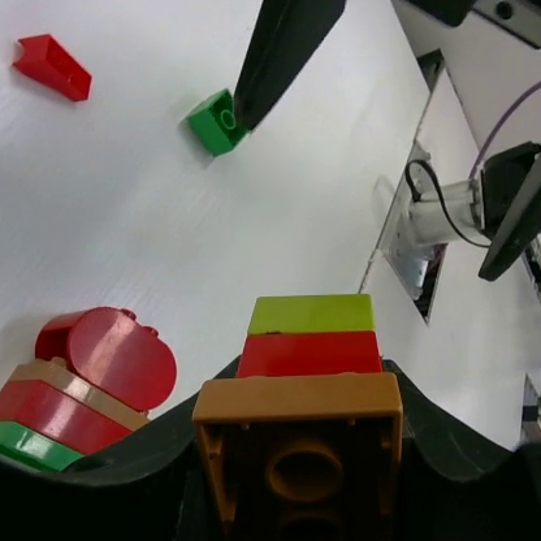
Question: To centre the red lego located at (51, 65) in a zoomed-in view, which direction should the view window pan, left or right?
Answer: left

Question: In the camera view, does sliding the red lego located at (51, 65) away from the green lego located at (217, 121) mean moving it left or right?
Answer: left

